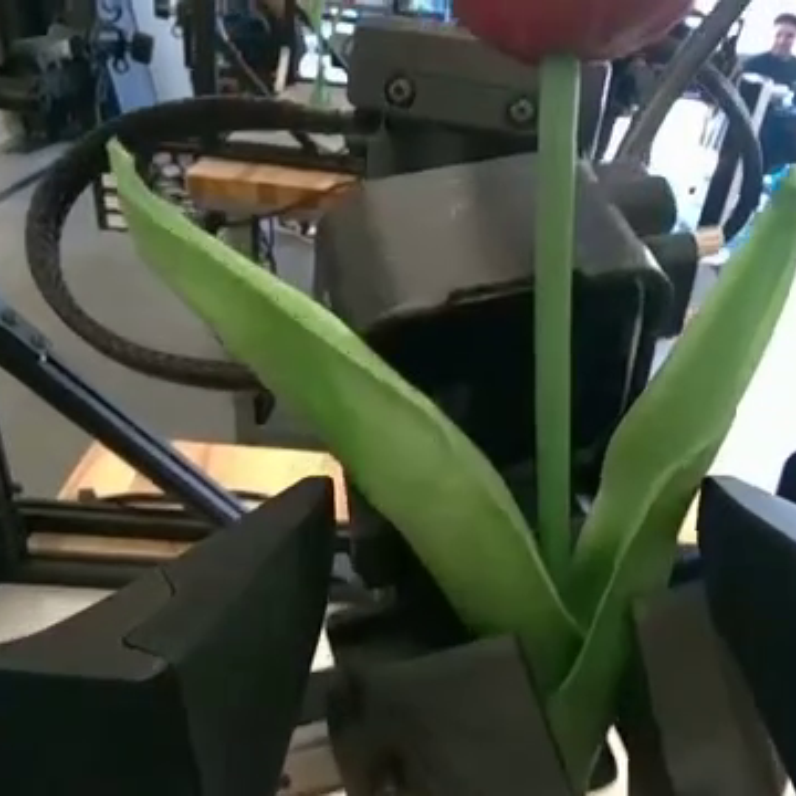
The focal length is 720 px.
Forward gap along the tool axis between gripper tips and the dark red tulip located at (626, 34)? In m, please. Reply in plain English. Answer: The approach-axis offset between the TCP and the dark red tulip located at (626, 34) is 0.006 m.
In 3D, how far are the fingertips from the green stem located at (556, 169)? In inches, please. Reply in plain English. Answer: The straight-line distance between the gripper tips and the green stem located at (556, 169) is 2.0 in.
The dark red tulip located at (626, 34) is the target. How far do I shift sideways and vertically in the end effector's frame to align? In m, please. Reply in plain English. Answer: The in-plane displacement from the gripper axis to the dark red tulip located at (626, 34) amounts to 0.010 m right and 0.066 m up.
